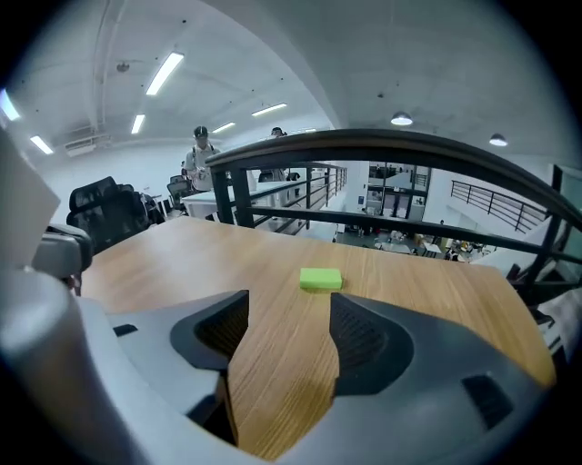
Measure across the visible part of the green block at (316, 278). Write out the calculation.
Physical size ~ 6.3 cm
Opposite edges: (300, 278), (341, 278)
Size in the image = 341 - 300 = 41 px
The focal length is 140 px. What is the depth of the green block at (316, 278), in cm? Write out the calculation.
Distance = focal length * physical size / size in the image = 140 * 6.3 / 41 = 21.5 cm
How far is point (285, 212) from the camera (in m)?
0.495
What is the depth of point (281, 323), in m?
0.147
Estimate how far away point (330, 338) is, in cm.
12.5
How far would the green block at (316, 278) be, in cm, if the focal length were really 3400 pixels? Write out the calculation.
Distance = focal length * physical size / size in the image = 3400 * 6.3 / 41 = 522.4 cm
